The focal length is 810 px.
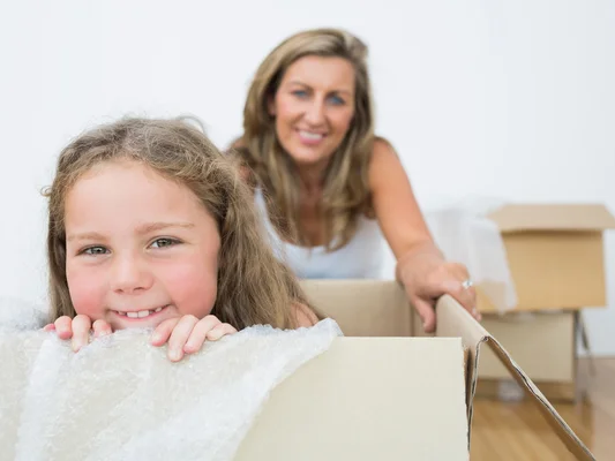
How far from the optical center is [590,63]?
2570 millimetres

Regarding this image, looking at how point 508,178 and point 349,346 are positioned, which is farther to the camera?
point 508,178

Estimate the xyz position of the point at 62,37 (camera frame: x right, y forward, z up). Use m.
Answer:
(-0.78, 2.60, 0.62)

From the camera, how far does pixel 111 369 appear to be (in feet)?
2.14

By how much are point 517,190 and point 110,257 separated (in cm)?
193

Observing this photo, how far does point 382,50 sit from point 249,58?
42 cm

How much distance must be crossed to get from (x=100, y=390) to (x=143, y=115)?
497 mm

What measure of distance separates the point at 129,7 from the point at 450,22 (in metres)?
1.03

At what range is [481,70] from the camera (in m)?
2.58

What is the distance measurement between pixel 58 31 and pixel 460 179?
137 centimetres

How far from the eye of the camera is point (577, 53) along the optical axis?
258 cm

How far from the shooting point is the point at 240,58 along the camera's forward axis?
2581 mm

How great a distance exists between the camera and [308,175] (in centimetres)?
164

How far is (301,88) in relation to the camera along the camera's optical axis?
1.55 metres

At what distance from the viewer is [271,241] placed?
1089 millimetres

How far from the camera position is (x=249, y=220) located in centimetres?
97

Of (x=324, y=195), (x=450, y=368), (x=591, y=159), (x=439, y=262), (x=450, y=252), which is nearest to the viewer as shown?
(x=450, y=368)

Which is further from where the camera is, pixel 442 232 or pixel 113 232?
pixel 442 232

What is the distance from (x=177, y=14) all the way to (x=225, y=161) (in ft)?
5.78

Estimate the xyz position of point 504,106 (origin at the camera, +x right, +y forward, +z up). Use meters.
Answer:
(0.63, 2.58, 0.39)

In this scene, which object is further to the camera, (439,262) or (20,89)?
(20,89)

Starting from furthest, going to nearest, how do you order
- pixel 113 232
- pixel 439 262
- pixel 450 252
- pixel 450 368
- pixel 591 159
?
pixel 591 159 → pixel 450 252 → pixel 439 262 → pixel 113 232 → pixel 450 368

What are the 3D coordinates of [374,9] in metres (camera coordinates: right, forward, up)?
(0.21, 2.57, 0.70)
